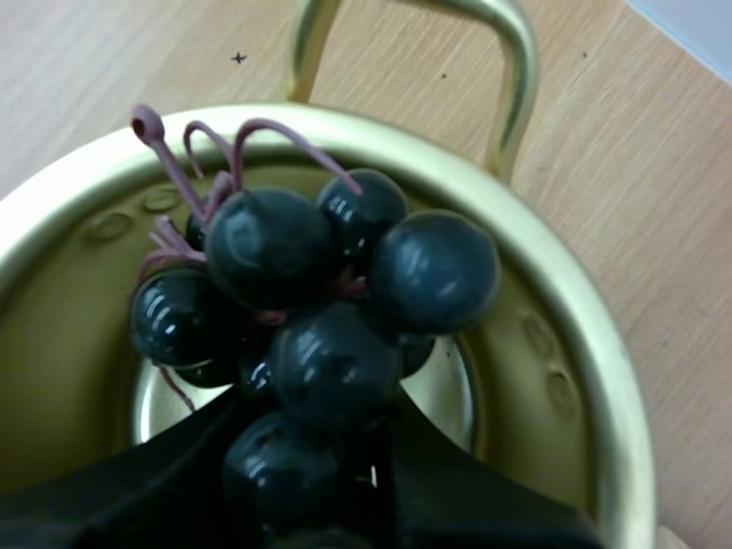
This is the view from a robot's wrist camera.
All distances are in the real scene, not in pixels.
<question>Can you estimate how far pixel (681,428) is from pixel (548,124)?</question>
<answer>4.9 inches</answer>
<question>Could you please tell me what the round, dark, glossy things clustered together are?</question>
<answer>They appear to be grapes, possibly artificial ones.</answer>
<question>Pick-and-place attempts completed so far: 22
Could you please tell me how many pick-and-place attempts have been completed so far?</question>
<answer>22 attempts</answer>
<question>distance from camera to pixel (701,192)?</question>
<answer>6.6 inches</answer>
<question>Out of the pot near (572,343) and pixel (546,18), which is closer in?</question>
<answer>the pot near (572,343)</answer>
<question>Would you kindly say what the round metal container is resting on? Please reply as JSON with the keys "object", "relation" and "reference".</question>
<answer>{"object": "gold-coloured pot", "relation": "on", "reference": "wooden surface"}</answer>
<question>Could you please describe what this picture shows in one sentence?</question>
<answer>A bunch of dark, shiny grapes with purplish-pink stems is held over or in a gold-coloured metal pot on a light wood-grain surface, with dark gripper parts at the bottom edge.</answer>
